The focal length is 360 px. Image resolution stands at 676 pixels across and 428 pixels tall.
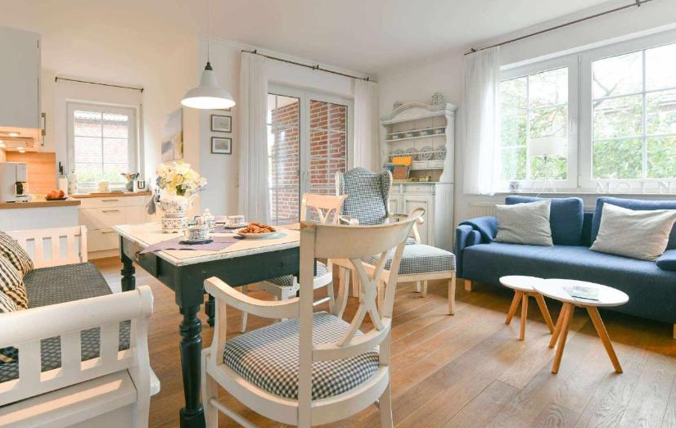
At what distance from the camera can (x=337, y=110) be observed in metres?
5.34

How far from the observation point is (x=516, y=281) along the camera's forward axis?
2.49m

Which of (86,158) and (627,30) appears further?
(86,158)

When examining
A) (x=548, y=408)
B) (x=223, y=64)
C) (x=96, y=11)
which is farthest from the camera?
(x=223, y=64)

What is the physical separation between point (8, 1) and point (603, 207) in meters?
5.56

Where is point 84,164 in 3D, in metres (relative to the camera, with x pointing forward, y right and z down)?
(5.07, -3.83, -0.74)

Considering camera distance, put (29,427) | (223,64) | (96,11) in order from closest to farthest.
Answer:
(29,427) < (96,11) < (223,64)

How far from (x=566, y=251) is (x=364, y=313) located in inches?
109

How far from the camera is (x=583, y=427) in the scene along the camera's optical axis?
1646 mm

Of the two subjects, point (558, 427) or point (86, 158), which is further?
point (86, 158)

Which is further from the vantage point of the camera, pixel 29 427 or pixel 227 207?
pixel 227 207

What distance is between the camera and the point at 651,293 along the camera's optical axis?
2592 millimetres

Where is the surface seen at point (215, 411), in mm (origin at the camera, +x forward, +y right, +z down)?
(1256, -431, 686)

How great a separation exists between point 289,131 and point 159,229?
3.08 m

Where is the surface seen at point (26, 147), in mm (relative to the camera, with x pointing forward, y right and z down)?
(3754, -3542, -753)

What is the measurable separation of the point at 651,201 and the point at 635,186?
382 millimetres

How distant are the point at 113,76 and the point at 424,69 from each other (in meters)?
4.48

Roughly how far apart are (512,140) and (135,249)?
4084 millimetres

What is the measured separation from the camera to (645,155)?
351cm

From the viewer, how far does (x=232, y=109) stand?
4.14 m

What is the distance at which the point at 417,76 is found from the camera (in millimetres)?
5010

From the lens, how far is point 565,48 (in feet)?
12.3

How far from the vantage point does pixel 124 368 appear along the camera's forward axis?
3.20 feet
